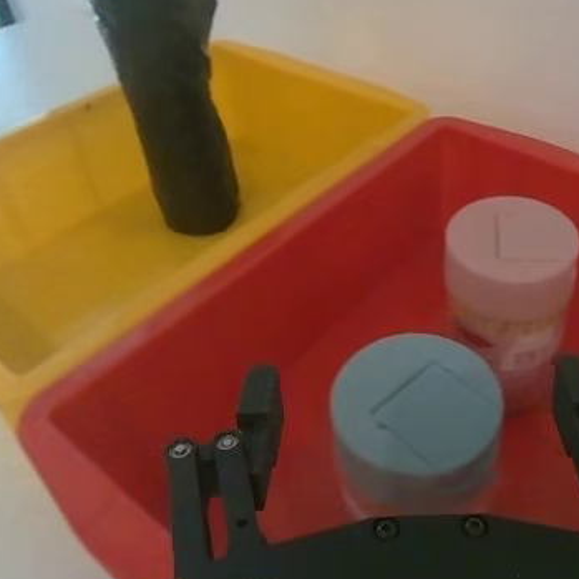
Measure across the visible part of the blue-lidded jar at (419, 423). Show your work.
Actual size ≈ 4.4 cm
Edges: (330, 423), (501, 423)
Apparent size = 501 − 330 = 171 px
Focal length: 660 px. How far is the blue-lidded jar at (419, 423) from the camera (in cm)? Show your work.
Depth = focal length × actual size ÷ apparent size = 660 × 4.4 ÷ 171 = 17.0 cm
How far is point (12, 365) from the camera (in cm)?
31.5
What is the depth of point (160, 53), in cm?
27.7
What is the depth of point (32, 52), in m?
0.602
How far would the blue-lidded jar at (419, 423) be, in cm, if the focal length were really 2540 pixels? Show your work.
Depth = focal length × actual size ÷ apparent size = 2540 × 4.4 ÷ 171 = 65.4 cm
